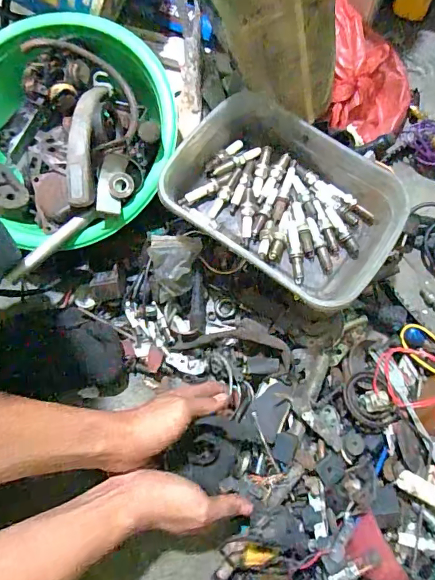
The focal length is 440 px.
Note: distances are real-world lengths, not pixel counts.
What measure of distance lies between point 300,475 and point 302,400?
0.075 meters

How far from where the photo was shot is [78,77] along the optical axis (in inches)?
20.21

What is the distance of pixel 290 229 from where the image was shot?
0.499 meters

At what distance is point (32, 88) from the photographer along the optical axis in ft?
1.683

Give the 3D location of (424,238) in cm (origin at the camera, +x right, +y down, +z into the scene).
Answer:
(27.8, -7.0, 56.8)

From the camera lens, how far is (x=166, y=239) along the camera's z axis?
49.8 cm

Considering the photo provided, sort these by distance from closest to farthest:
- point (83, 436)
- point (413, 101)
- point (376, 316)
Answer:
1. point (83, 436)
2. point (376, 316)
3. point (413, 101)

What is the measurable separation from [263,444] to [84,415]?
0.190 meters

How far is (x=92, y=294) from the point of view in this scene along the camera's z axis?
56.8 cm

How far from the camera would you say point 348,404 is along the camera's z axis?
49.4cm

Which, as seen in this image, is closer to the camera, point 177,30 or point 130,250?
point 130,250

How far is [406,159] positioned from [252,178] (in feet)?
0.798

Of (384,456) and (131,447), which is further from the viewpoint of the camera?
(384,456)

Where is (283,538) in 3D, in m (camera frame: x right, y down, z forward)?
(0.064, 0.233, 0.437)

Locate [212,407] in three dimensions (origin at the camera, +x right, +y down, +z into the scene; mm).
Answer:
(-4, 116, 462)

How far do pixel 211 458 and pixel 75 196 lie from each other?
312 millimetres

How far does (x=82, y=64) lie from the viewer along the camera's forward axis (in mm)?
506

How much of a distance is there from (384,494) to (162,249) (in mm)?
346

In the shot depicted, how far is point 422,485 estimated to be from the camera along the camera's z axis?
17.70 inches

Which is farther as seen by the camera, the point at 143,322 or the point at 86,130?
the point at 143,322

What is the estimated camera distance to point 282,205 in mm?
513

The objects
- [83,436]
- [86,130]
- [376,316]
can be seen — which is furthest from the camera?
[376,316]

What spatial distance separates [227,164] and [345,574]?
0.442 meters
